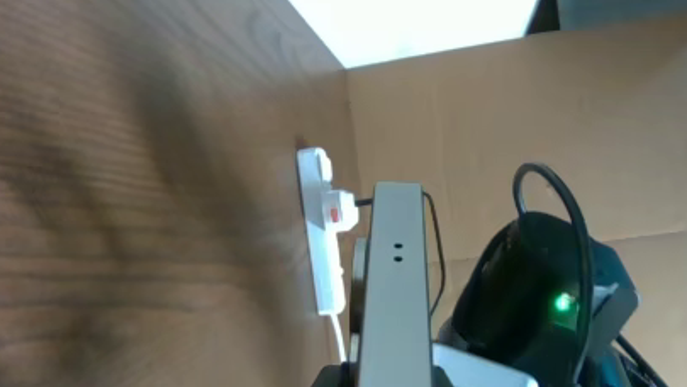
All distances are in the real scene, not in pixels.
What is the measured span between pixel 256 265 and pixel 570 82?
76.9 cm

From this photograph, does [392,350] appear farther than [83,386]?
No

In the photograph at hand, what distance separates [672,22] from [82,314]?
1.079 metres

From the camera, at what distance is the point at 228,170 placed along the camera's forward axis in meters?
0.477

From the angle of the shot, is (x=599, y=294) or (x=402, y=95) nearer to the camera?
(x=599, y=294)

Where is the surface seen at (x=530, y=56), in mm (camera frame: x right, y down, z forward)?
(359, -262, 1034)

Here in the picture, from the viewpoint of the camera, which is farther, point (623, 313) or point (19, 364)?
point (623, 313)

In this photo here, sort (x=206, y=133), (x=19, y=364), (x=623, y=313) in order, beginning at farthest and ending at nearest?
(x=206, y=133)
(x=623, y=313)
(x=19, y=364)

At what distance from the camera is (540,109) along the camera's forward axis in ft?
3.373

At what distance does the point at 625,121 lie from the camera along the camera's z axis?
989 millimetres

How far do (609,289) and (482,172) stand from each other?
2.699 ft

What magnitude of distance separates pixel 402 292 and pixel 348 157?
0.933 m

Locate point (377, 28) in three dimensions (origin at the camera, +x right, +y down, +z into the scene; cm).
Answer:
(5.8, -27.4, 91.5)

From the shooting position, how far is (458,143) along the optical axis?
42.03 inches

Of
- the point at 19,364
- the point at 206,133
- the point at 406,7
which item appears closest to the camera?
the point at 19,364

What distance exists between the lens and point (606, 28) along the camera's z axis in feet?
3.281

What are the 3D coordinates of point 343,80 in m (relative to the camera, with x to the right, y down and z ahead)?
(0.002, -0.221, 1.090)

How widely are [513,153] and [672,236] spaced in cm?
33.0

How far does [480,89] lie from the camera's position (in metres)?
1.057

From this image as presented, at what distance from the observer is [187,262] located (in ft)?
1.263

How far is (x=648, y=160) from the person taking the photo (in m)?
0.977

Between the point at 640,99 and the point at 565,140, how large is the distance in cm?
15.4

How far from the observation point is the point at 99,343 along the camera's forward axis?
0.285 meters
